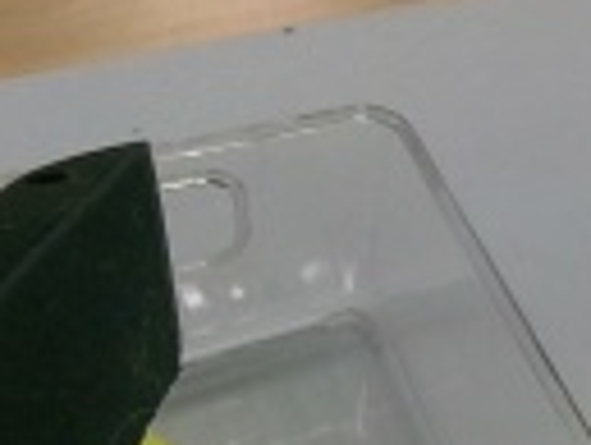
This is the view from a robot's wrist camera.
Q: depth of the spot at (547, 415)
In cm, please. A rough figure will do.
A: Around 18 cm.
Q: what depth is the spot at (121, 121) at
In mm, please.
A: Around 322 mm.
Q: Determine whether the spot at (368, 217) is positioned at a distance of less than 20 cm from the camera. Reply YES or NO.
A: NO.
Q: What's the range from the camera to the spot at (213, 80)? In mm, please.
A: Around 332 mm.
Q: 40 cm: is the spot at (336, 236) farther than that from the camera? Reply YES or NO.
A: NO.
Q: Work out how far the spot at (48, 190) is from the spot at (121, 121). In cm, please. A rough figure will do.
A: Around 23 cm.
